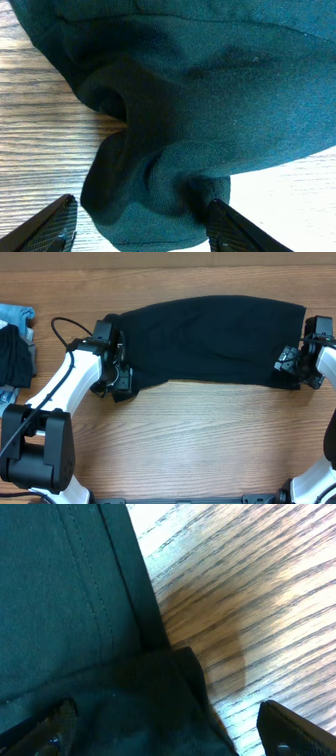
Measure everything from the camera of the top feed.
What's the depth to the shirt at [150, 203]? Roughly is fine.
0.10m
